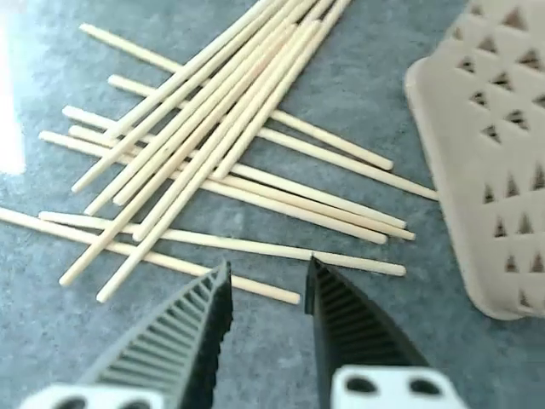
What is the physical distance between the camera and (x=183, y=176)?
0.665 feet

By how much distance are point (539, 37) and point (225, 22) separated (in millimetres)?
159

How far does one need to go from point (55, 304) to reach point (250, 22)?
184 mm

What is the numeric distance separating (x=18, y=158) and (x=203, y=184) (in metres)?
0.10

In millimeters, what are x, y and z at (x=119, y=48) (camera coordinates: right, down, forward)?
(-86, -88, 219)

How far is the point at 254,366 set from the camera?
0.633 ft

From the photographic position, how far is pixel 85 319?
193 millimetres

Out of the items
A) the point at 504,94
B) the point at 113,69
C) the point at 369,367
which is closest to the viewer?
the point at 369,367

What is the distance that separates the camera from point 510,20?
5.79 inches

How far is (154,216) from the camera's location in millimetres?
199

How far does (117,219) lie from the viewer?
19.8cm

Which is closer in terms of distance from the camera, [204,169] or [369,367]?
[369,367]

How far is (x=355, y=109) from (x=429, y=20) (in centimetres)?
7.4

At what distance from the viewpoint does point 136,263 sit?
0.651 ft

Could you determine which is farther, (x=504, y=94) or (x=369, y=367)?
(x=504, y=94)

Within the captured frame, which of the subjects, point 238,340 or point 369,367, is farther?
point 238,340

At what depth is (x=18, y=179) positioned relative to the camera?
203 millimetres

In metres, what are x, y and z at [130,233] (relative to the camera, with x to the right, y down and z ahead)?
(-0.074, 0.015, 0.202)

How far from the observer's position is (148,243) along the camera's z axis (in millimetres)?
199

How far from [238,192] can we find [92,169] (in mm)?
78

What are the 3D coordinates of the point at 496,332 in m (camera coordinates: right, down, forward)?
(0.118, 0.067, 0.201)

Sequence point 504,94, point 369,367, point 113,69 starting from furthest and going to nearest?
point 113,69, point 504,94, point 369,367

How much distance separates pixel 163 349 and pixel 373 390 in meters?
0.05
